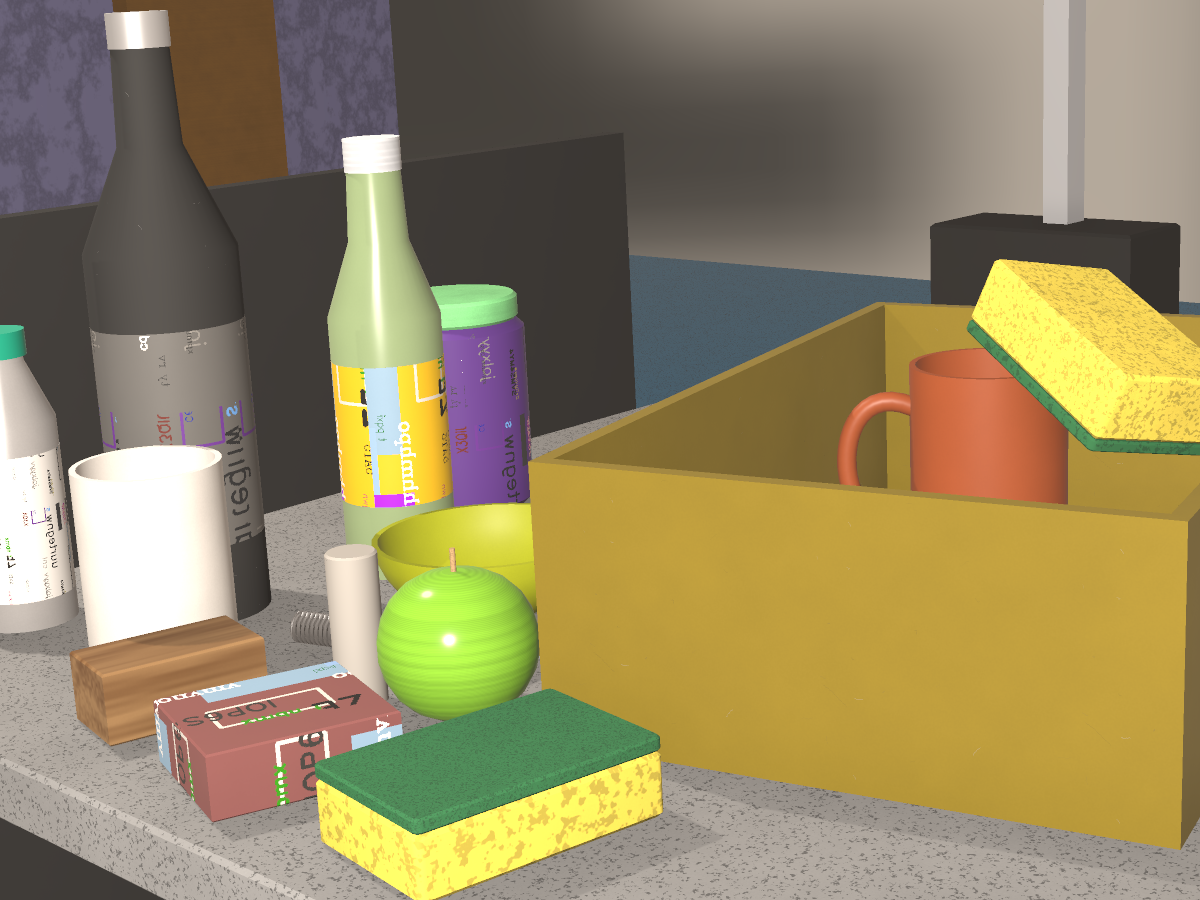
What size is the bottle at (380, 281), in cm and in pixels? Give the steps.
Real size ≈ 20.0 cm
Endpoints: (369, 135), (400, 519)
Apparent size = √((400 - 369)² + (519 - 135)²) = 385 px
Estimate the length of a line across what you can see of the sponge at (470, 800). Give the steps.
Real size ≈ 12.7 cm
Endpoints: (329, 845), (659, 741)
Apparent size = √((659 - 329)² + (845 - 741)²) = 346 px
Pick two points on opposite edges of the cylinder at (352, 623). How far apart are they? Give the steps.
Real size ≈ 2.1 cm
Endpoints: (330, 625), (379, 621)
Apparent size = √((379 - 330)² + (625 - 621)²) = 49 px
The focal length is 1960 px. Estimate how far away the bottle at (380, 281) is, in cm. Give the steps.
Distance from the camera = focal length · real size / apparent size = 1960 · 20.0 / 385 = 101.8 cm
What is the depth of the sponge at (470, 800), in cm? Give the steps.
Distance from the camera = focal length · real size / apparent size = 1960 · 12.7 / 346 = 71.9 cm
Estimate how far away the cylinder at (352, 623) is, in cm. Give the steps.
Distance from the camera = focal length · real size / apparent size = 1960 · 2.1 / 49 = 84.0 cm
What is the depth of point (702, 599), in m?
0.760
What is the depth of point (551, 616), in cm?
79.7
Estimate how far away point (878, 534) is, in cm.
71.7
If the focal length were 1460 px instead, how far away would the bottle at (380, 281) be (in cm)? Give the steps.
Distance from the camera = focal length · real size / apparent size = 1460 · 20.0 / 385 = 75.8 cm
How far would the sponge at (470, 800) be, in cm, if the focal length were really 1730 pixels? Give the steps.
Distance from the camera = focal length · real size / apparent size = 1730 · 12.7 / 346 = 63.5 cm
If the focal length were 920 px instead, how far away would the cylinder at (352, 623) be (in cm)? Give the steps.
Distance from the camera = focal length · real size / apparent size = 920 · 2.1 / 49 = 39.4 cm
